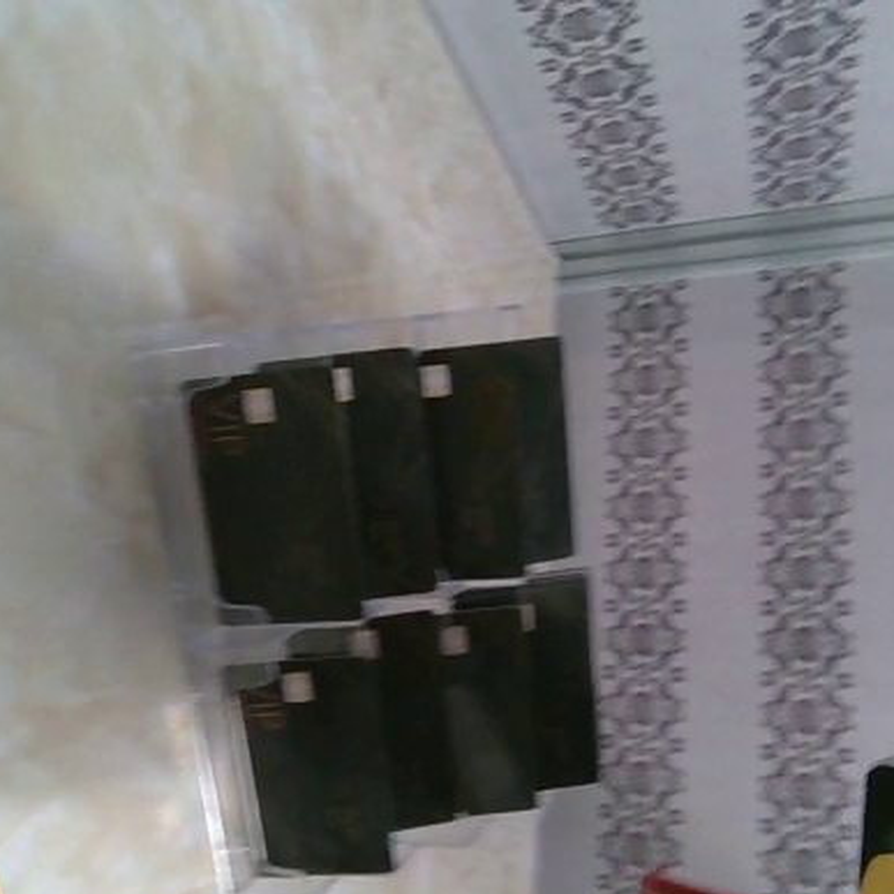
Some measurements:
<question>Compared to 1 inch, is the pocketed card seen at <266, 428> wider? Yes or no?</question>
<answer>yes</answer>
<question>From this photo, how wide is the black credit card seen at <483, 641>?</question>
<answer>1.3 inches</answer>
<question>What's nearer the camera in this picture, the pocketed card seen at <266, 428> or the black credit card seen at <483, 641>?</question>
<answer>the pocketed card</answer>
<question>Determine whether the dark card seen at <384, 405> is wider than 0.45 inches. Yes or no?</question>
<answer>yes</answer>
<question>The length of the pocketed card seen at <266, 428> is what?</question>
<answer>3.3 inches</answer>
